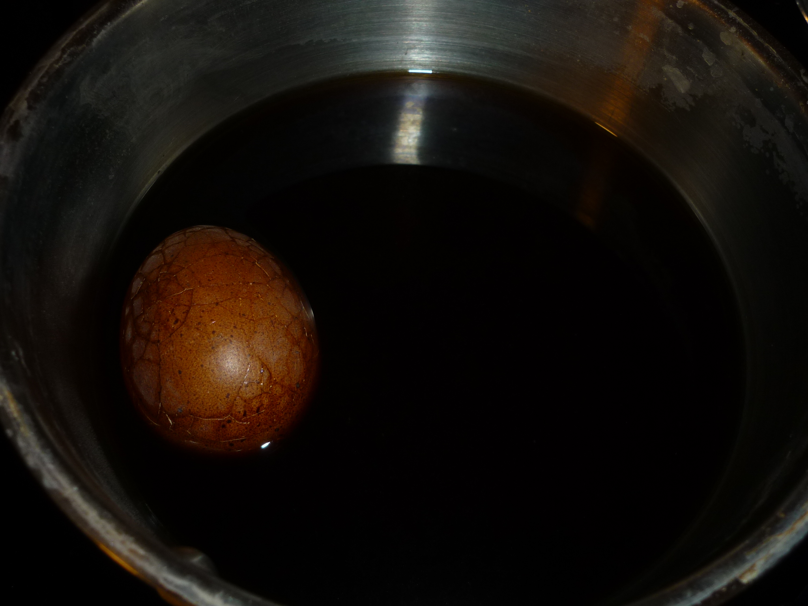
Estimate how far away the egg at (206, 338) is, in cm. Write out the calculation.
Endpoints: (221, 226), (221, 453)
Actual size ≈ 5.2 cm
Size in the image = 453 - 226 = 227 px
Focal length ≈ 770 px
Distance from the camera = focal length * actual size / size in the image = 770 * 5.2 / 227 = 17.6 cm
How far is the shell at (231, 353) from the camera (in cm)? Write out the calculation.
Endpoints: (215, 225), (215, 451)
Actual size ≈ 5.2 cm
Size in the image = 451 - 225 = 226 px
Distance from the camera = focal length * actual size / size in the image = 770 * 5.2 / 226 = 17.7 cm
